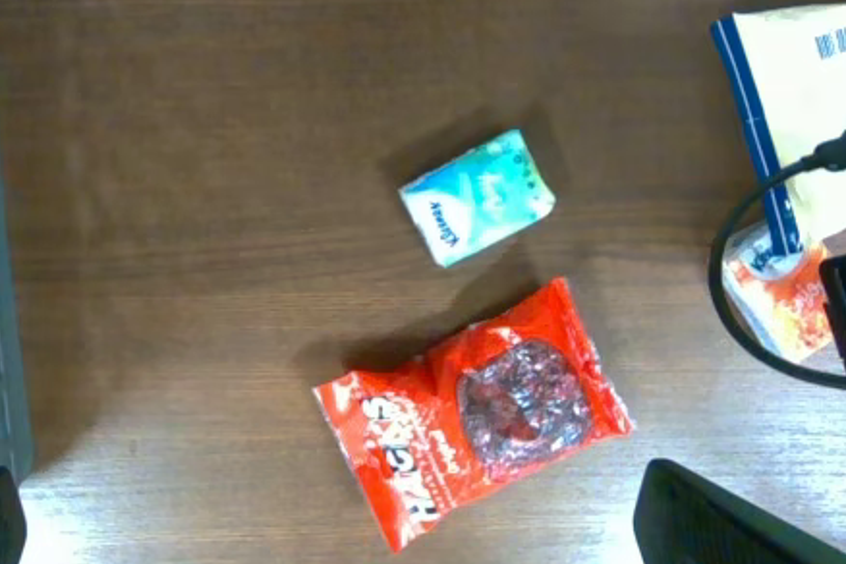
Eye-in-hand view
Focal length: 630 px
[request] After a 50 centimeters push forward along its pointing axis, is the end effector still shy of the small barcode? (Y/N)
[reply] N
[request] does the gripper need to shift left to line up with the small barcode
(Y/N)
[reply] N
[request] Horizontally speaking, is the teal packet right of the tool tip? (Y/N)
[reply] Y
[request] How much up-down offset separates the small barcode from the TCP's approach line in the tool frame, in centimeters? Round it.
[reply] up by 4
